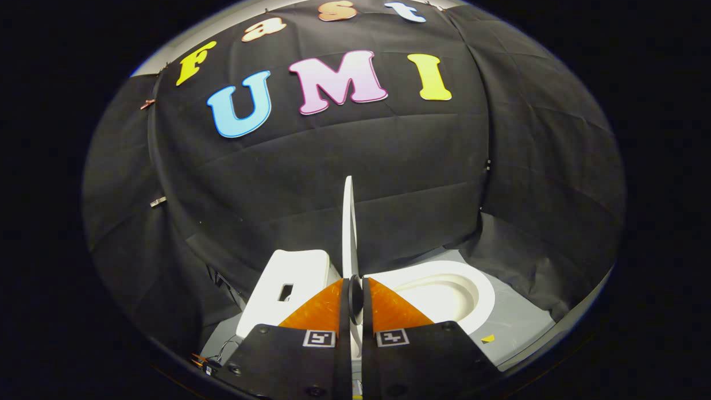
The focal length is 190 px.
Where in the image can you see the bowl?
(443, 293)

